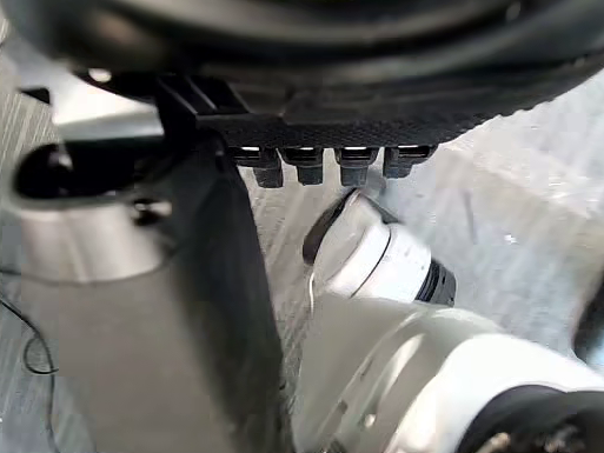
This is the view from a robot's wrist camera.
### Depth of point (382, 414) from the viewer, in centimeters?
Approx. 10.5 centimeters.

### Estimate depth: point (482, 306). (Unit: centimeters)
Approx. 55.9 centimeters.

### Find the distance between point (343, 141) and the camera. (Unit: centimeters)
Approx. 8.9 centimeters.

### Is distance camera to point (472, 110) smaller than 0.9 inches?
No.

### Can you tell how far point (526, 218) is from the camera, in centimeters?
Approx. 53.8 centimeters.

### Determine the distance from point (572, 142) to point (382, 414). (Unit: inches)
Approx. 23.4 inches.

